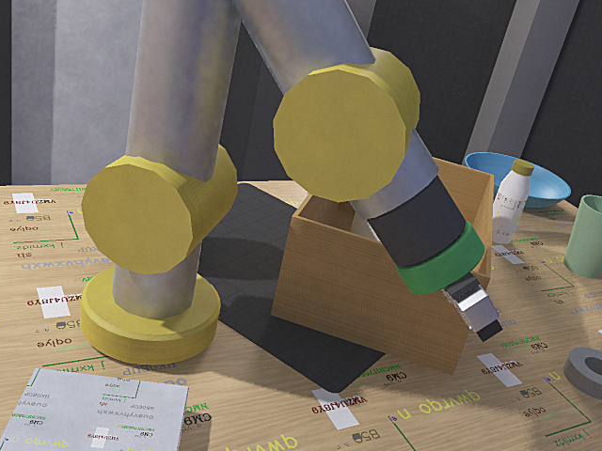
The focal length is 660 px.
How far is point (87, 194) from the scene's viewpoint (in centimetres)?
54.0

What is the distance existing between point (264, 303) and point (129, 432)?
0.826ft

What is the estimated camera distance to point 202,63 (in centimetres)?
49.5

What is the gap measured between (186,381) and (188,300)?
76 millimetres

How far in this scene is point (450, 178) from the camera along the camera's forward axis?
35.09 inches

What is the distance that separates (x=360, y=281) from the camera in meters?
0.654

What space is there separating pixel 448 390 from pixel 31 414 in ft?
1.243

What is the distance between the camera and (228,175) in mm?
597

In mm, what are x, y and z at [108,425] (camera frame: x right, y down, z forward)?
(-143, 149, 494)

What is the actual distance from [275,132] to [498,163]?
0.848 metres

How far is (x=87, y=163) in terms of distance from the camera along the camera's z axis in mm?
2184

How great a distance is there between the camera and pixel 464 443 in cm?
58.6

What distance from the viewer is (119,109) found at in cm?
214.1

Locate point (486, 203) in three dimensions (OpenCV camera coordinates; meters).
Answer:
(0.233, -0.028, 0.812)

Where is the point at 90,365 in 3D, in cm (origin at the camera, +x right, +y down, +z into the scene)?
(-18.4, 12.2, 58.4)

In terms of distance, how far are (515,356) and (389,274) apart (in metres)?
0.198

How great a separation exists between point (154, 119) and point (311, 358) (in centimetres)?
28.2

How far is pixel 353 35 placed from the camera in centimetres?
47.4
